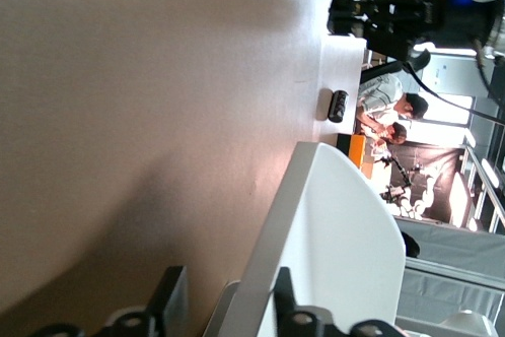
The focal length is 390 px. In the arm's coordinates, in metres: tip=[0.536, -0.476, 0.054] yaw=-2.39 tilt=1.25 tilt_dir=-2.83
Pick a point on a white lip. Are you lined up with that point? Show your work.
White lip: pixel (261, 287)
Where the gripper would land if lowered vertically: (112, 253)
Error right in the picture ≈ -0.010 m, after correcting for the viewing angle (in raw pixels, the point is right of the landing spot)
Error up in the picture ≈ 0.019 m, after correcting for the viewing angle (in raw pixels, the point is below the landing spot)
Picture right, in the arm's axes = (cos(yaw), sin(yaw)) = (cos(-2.39), sin(-2.39)) = (-0.731, -0.683)
Picture up, in the arm's axes = (-sin(yaw), cos(yaw)) = (0.683, -0.731)
Move = error right × picture right + error up × picture up = -0.010 × (-0.731, -0.683) + 0.019 × (0.683, -0.731) = (0.020, -0.007) m
New position = tip + move = (0.536, -0.476) + (0.020, -0.007) = (0.556, -0.483) m
Length of the move = √(0.020² + (-0.007)²) = 0.021 m
Lined up (within 0.02 m)? 0.021 ≥ 0.02, so no
